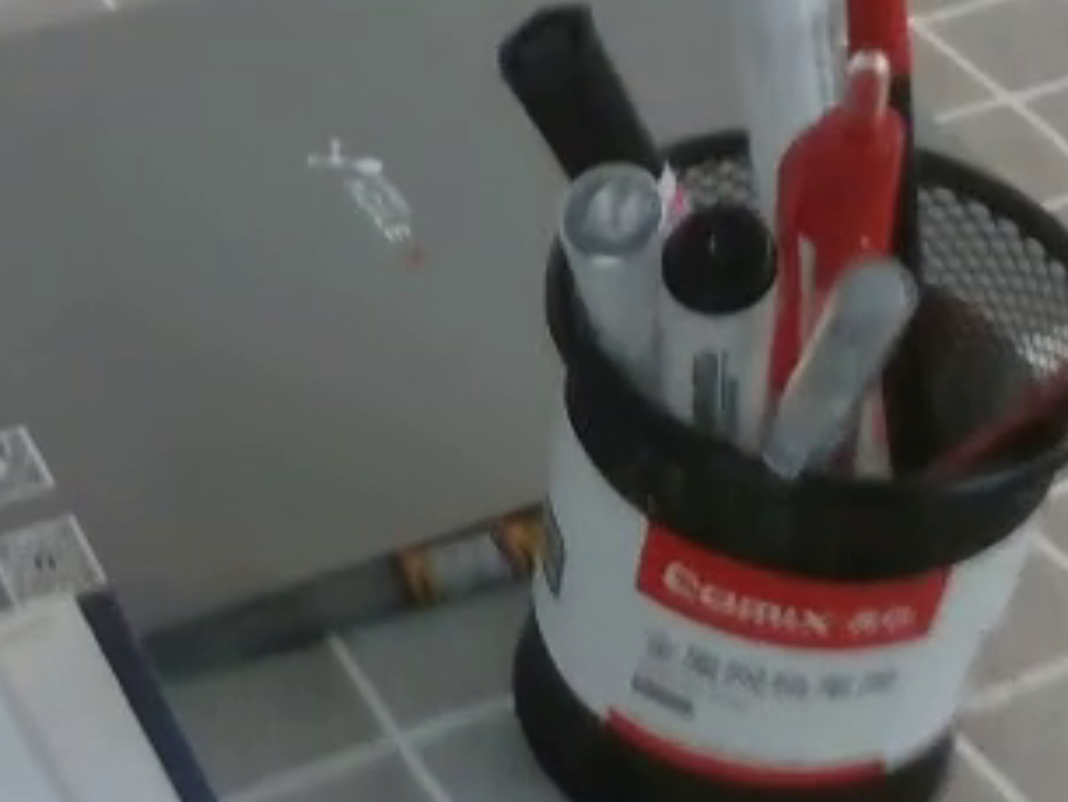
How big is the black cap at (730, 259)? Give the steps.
Actual size ≈ 1.6 cm
Edge pixels: (663, 259), (775, 259)
Apparent size = 775 - 663 = 112 px
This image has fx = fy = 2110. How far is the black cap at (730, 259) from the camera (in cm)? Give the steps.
Distance from the camera = focal length * actual size / apparent size = 2110 * 1.6 / 112 = 30.1 cm
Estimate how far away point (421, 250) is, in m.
0.50
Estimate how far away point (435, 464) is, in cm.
45.1
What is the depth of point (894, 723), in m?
0.35
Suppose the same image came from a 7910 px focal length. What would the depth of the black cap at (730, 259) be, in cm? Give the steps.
Distance from the camera = focal length * actual size / apparent size = 7910 * 1.6 / 112 = 113.0 cm
